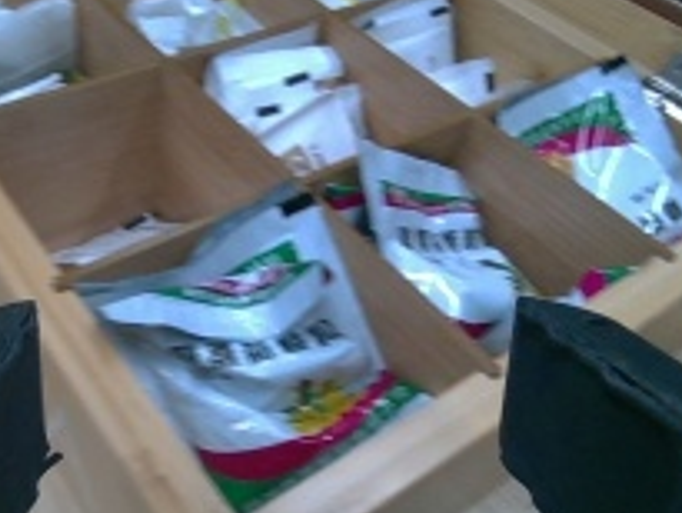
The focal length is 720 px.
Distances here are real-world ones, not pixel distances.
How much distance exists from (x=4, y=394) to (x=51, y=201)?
16.9 cm

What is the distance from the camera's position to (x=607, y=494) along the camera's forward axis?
82 mm

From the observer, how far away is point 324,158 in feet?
0.803

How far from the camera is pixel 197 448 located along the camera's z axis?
0.529 ft

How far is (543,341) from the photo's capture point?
3.61 inches

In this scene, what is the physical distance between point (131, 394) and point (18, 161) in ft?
0.345

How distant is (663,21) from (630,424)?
0.234 metres

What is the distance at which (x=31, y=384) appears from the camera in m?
0.082

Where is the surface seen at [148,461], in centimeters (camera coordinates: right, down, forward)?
(-3.7, 3.9, 13.3)

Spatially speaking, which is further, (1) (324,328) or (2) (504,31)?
(2) (504,31)

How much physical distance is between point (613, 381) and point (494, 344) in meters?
0.113

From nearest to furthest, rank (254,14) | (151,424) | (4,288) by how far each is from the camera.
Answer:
(151,424), (4,288), (254,14)

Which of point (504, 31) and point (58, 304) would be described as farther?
point (504, 31)

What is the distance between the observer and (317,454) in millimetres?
169

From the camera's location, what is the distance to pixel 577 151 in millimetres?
259

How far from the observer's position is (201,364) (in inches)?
6.42

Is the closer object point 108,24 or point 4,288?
point 4,288

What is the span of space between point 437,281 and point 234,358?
6.1 cm

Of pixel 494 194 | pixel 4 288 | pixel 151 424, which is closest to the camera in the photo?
pixel 151 424

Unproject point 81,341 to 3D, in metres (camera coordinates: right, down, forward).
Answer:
(-0.056, 0.018, 0.148)

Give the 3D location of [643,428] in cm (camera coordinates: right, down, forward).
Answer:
(2.9, 1.7, 7.7)

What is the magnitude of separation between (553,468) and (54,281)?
0.371 feet

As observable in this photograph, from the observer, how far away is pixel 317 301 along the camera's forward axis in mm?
174
